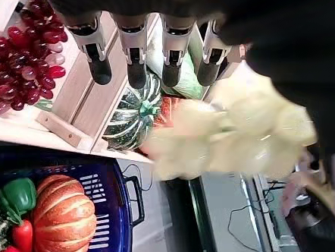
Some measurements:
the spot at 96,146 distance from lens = 42.1 cm.
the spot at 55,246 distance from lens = 51.9 cm.
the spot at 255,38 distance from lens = 6.3 cm.
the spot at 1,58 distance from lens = 33.1 cm.
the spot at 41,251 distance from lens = 51.8 cm.
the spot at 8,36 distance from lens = 33.9 cm.
